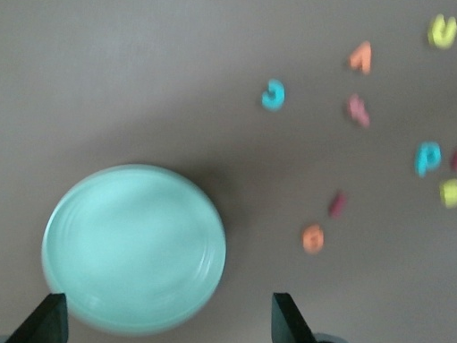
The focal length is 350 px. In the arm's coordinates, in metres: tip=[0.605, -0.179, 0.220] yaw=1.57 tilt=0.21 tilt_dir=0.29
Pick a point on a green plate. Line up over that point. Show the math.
Green plate: pixel (134, 239)
Going straight down, the gripper lands at: (169, 173)
Offset right in the image: about -0.043 m
Offset up in the image: about -0.081 m
Image right, in the arm's axes = (cos(yaw), sin(yaw)) = (cos(1.57), sin(1.57)) = (0.001, 1.000)
Image up, in the arm's axes = (-sin(yaw), cos(yaw)) = (-1.000, 0.001)
Move = offset right * image right + offset up * image up = -0.043 * (0.001, 1.000) + (-0.081) * (-1.000, 0.001) = (0.081, -0.043) m
Goal = tip + move = (0.605, -0.179) + (0.081, -0.043) = (0.686, -0.222) m
Distance to move = sqrt(0.081^2 + (-0.043)^2) = 0.092 m
Already lined up (within 0.02 m)? 0.092 >= 0.02, so no
